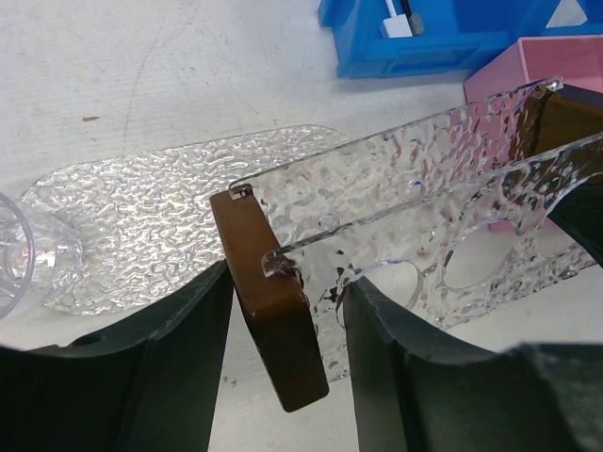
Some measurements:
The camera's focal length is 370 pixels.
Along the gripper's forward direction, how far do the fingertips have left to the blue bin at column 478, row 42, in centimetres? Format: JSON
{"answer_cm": 22.3}
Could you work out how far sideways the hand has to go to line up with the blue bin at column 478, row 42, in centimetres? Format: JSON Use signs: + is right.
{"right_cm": 14.5}
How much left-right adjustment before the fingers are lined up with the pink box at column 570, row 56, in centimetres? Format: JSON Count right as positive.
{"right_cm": 24.1}
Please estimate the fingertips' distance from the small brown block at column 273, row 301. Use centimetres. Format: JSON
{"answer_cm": 4.0}
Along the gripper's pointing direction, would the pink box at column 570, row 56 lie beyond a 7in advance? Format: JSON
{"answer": true}
